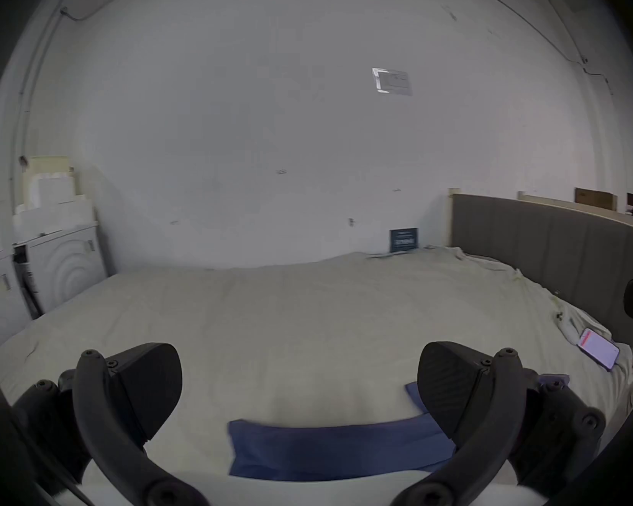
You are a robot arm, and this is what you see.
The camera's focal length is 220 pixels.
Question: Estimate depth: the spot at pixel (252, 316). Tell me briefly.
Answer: Depth: 0.617 m.

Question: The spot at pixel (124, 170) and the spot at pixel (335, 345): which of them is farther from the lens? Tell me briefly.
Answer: The spot at pixel (124, 170) is further away.

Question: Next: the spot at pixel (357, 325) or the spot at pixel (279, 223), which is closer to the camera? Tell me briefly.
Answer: It's the spot at pixel (357, 325).

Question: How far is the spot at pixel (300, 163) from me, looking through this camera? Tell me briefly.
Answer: Roughly 1.023 m.

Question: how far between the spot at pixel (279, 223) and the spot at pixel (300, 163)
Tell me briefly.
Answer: Straight line: 0.325 m.

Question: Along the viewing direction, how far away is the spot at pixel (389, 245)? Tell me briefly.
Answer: The camera is 1.183 m from the spot at pixel (389, 245).

